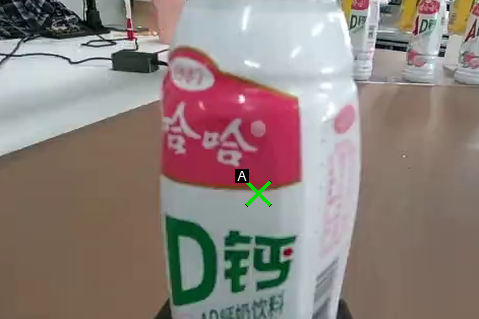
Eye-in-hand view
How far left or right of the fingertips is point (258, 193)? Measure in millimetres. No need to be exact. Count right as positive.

5

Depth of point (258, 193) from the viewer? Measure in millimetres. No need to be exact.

81

